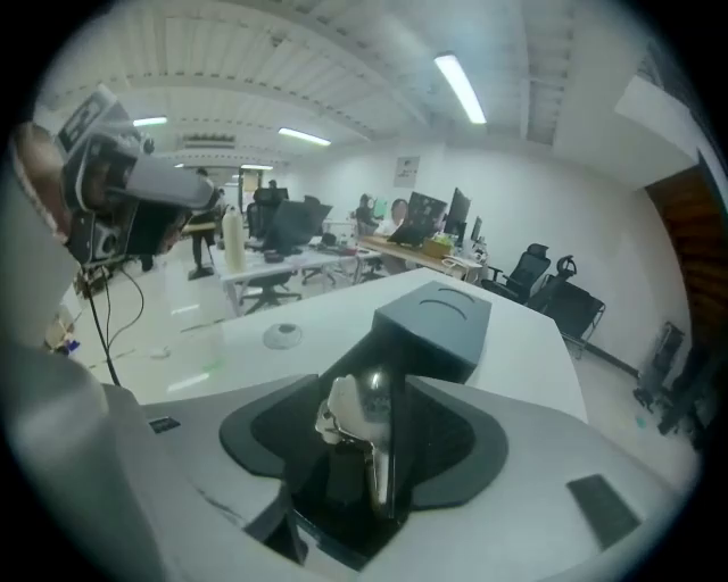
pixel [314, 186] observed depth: 533 cm
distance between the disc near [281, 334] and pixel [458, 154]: 423 cm
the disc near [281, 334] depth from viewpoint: 30 cm
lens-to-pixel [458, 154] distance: 263 cm
